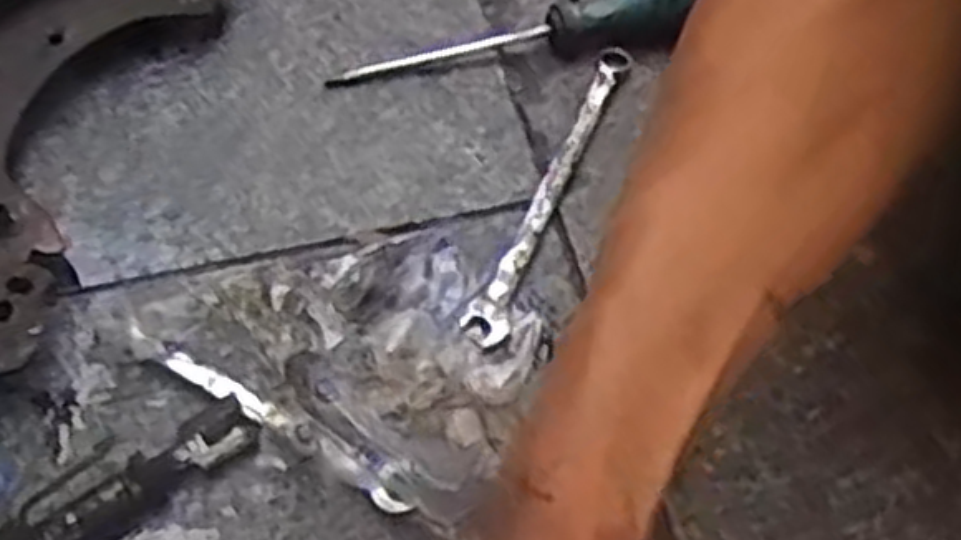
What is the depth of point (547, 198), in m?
0.495
